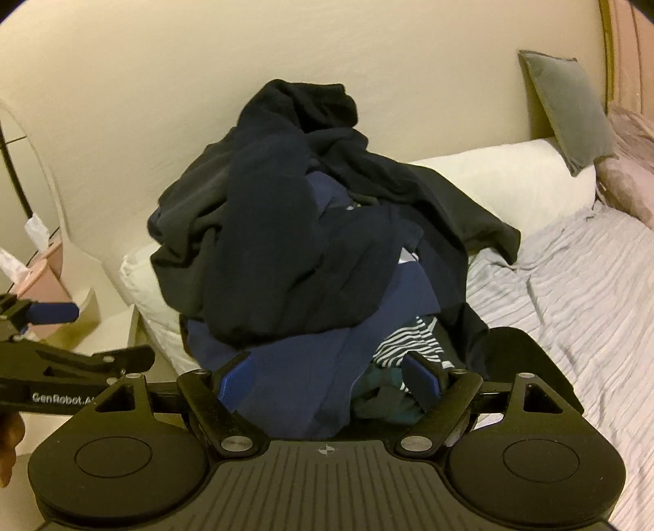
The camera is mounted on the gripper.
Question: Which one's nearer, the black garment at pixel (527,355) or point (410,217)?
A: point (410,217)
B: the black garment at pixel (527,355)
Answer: B: the black garment at pixel (527,355)

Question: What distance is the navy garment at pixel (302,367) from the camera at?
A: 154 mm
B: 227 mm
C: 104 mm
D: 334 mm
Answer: D: 334 mm

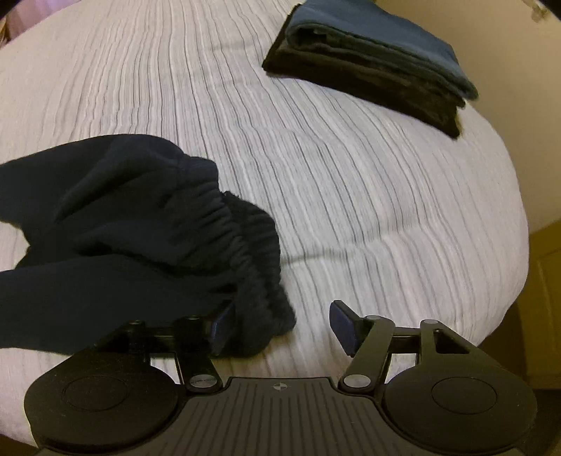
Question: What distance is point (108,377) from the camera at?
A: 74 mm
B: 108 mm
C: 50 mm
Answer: C: 50 mm

